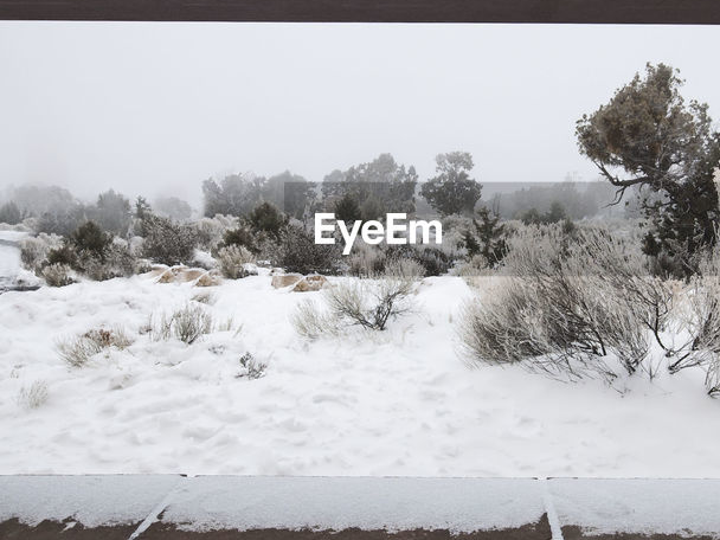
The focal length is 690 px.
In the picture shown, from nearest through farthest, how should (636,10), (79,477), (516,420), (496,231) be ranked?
(636,10), (79,477), (516,420), (496,231)

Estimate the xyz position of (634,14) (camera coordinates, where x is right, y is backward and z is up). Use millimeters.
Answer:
(669, -1567, 628)

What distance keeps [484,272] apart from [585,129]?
2.37m

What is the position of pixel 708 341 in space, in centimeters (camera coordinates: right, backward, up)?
(191, -352, -40)

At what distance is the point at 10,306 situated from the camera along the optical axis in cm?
637

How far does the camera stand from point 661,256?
16.7 ft

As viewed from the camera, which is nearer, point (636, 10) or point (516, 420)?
point (636, 10)

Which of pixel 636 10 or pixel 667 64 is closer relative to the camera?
pixel 636 10

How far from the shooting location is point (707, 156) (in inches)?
232

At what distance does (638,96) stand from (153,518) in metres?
5.95

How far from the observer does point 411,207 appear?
934 cm

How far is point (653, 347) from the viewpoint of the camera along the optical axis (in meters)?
3.98

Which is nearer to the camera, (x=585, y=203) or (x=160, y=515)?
(x=160, y=515)

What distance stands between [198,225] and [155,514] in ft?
24.8

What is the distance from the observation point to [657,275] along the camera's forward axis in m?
4.20

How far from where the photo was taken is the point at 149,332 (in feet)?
18.4

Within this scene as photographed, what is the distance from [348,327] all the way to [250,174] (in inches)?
241

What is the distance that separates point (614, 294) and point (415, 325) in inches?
75.7

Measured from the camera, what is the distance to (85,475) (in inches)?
86.6

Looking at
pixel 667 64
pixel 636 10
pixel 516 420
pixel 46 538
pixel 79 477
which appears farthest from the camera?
pixel 667 64

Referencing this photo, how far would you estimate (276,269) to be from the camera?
7791 millimetres

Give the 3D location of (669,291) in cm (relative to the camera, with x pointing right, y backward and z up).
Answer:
(178, -373, -13)

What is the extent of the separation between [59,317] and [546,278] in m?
4.05
